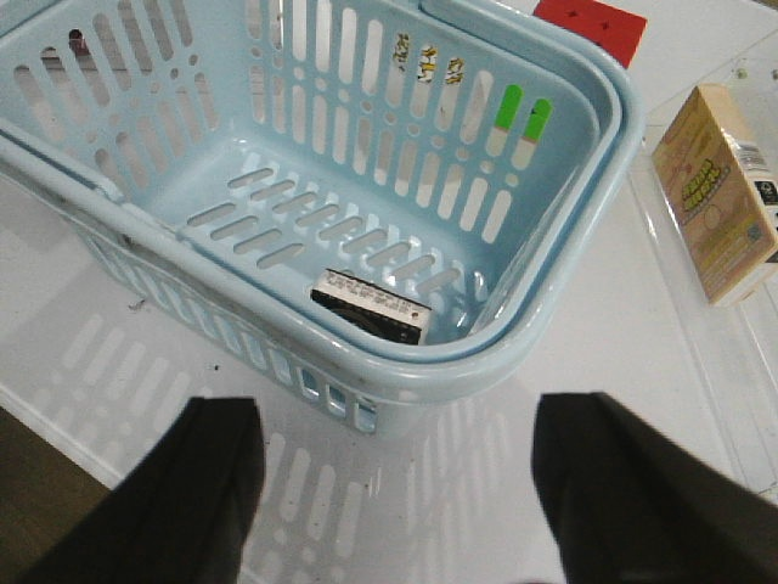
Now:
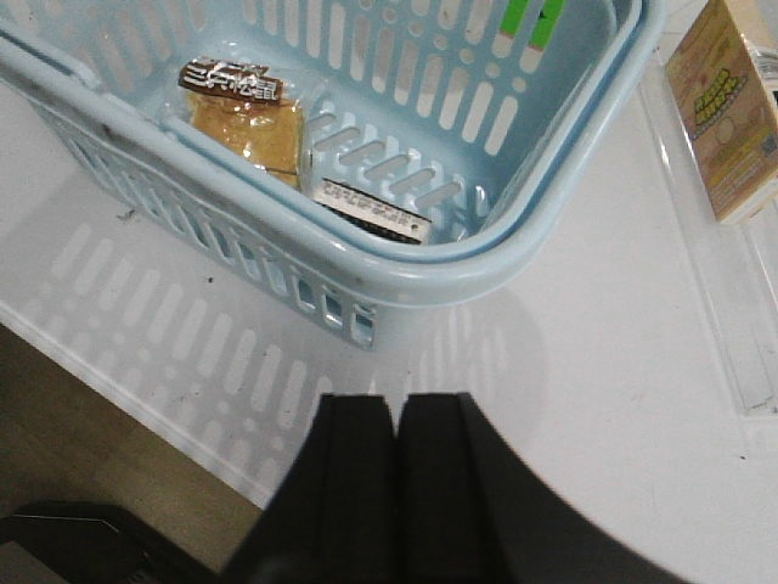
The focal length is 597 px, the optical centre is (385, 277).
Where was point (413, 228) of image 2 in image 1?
[414, 316]
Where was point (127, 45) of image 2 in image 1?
[144, 147]
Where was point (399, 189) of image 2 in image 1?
[400, 275]
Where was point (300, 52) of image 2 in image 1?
[307, 149]
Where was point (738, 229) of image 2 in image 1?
[732, 311]
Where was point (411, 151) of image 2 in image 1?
[412, 239]
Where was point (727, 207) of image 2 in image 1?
[719, 291]
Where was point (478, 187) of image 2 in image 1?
[476, 273]
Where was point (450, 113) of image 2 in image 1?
[448, 204]
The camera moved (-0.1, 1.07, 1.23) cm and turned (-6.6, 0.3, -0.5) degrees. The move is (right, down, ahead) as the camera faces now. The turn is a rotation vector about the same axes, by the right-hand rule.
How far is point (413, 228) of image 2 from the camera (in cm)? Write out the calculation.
Same point in image 1: (414, 316)
Lens distortion: small
Corrected for the turn = (414, 316) rotated by (6.6, -0.3, 0.5) degrees = (411, 247)
Shift in y = 247 - 228 = 19 px
Pixels from centre = 247 - 277 = -30 px
Depth = (focal length × move down - pixels from centre × move ahead) / shift = (597 × 1.07 - (-30) × 1.23) / 19 = (638.79 - (-36.9)) / 19 = 675.69 / 19 = 35.6 cm
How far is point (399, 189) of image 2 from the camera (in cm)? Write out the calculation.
Same point in image 1: (400, 275)
Lens distortion: small
Corrected for the turn = (400, 275) rotated by (6.6, -0.3, 0.5) degrees = (397, 206)
Shift in y = 206 - 189 = 17 px
Pixels from centre = 206 - 277 = -71 px
Depth = (focal length × move down - pixels from centre × move ahead) / shift = (597 × 1.07 - (-71) × 1.23) / 17 = (638.79 - (-87.33)) / 17 = 726.12 / 17 = 42.7 cm
